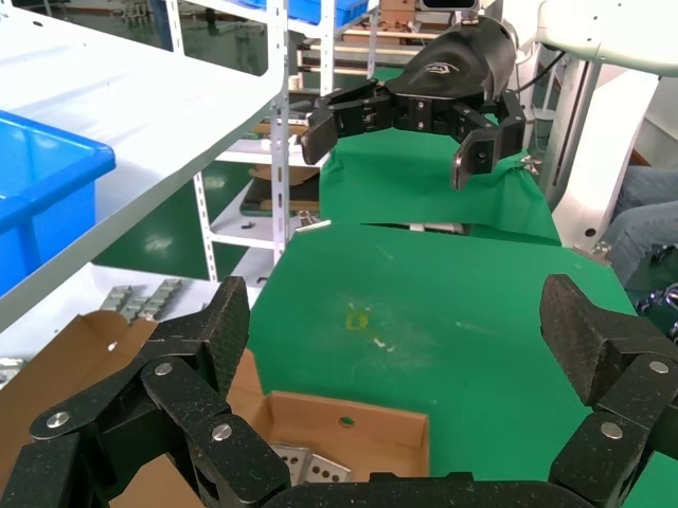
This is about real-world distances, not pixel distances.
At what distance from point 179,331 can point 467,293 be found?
678mm

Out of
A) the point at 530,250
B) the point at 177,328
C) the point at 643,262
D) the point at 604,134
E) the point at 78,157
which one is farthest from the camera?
the point at 643,262

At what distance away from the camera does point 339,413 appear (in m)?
0.505

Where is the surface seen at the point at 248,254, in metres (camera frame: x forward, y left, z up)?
(2.049, 0.395, -0.003)

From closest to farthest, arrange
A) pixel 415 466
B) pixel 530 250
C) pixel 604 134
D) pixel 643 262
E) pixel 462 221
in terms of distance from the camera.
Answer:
1. pixel 415 466
2. pixel 530 250
3. pixel 462 221
4. pixel 604 134
5. pixel 643 262

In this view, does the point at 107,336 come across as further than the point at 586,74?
No

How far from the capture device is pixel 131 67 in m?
0.664

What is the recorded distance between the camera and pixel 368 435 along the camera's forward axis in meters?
0.514

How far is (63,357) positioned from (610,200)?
6.197 ft

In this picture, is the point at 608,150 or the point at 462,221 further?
the point at 608,150

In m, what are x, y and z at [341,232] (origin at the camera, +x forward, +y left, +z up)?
(0.910, -0.006, 0.042)

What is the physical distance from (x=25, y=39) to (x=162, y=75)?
193mm

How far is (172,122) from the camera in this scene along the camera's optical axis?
1.818 feet

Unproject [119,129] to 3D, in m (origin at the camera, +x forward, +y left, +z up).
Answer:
(0.516, 0.240, 0.136)

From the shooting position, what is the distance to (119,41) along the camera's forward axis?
0.687 m

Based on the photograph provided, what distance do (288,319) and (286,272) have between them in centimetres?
12.1

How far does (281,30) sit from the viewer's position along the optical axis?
2.294 feet

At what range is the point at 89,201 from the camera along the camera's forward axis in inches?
13.59

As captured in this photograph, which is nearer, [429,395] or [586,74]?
[429,395]

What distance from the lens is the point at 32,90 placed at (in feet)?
1.796

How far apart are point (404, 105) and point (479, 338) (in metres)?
0.425

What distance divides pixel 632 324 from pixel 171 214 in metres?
2.540

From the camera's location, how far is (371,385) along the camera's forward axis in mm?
587
